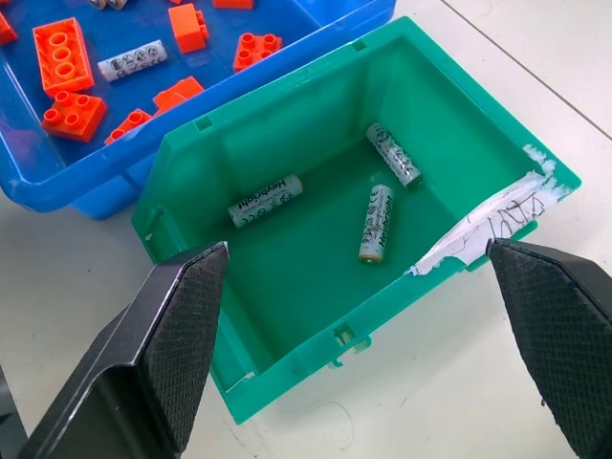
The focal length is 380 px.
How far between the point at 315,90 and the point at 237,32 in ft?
0.458

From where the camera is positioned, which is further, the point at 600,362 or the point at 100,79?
the point at 100,79

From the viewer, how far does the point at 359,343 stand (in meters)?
0.160

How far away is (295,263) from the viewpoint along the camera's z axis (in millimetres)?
228

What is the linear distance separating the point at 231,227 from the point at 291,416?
0.113m

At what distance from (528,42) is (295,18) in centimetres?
18.7

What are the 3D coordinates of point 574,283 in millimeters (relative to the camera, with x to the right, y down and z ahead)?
(51, 10, 69)

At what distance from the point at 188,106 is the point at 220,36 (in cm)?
13.5

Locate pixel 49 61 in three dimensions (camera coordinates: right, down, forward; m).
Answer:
(-0.186, -0.123, 0.274)

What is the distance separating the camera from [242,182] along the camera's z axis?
22.8cm

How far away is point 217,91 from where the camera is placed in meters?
0.198

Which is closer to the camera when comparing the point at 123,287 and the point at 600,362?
the point at 600,362

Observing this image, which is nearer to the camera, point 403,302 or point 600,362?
point 600,362

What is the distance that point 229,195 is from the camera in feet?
0.757

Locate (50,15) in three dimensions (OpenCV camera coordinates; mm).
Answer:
(-206, -175, 304)

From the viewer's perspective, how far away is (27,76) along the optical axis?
28.0 cm

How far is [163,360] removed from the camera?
61 mm

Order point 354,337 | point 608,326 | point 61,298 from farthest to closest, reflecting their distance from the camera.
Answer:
1. point 61,298
2. point 354,337
3. point 608,326

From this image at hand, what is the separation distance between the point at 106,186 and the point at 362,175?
6.11 inches

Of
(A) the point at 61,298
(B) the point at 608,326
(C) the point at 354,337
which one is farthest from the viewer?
(A) the point at 61,298

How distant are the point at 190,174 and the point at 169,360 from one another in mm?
147

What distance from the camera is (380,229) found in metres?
0.223

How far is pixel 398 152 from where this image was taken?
24.2 centimetres
